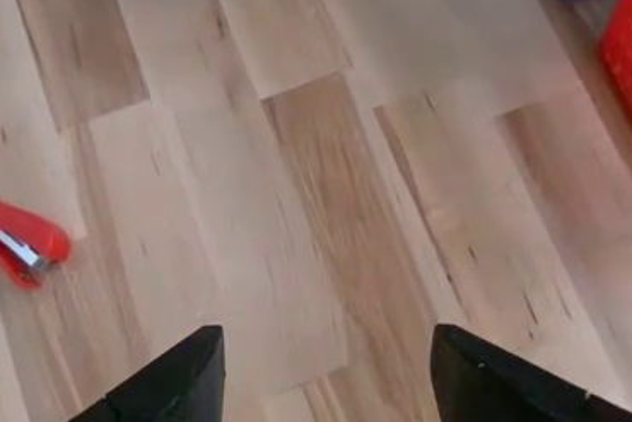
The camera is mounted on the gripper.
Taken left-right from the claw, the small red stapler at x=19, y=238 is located 115 millimetres left.
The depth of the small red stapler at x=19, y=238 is 217 millimetres.
